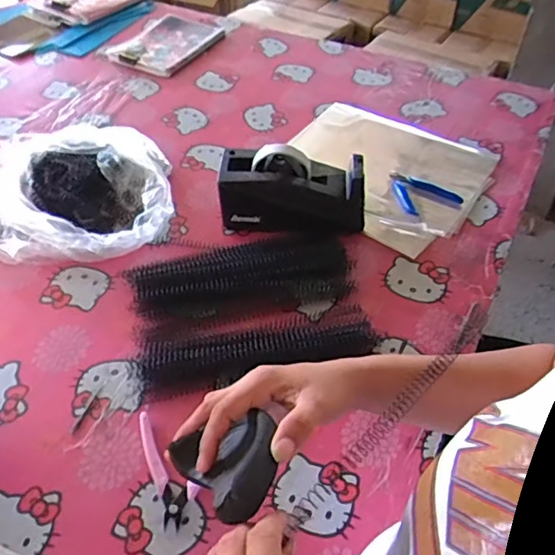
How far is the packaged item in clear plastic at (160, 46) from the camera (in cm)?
118.1
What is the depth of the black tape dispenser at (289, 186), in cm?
77.4
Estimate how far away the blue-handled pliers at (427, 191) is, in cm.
84.4
